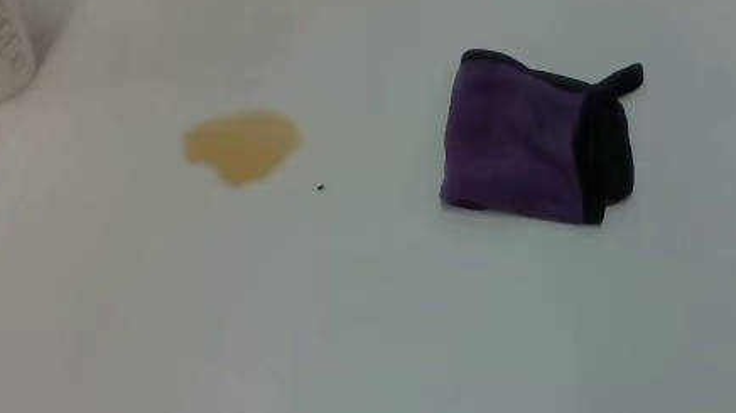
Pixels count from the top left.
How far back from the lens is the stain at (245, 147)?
roughly 614 millimeters
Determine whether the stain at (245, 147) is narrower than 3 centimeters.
nope
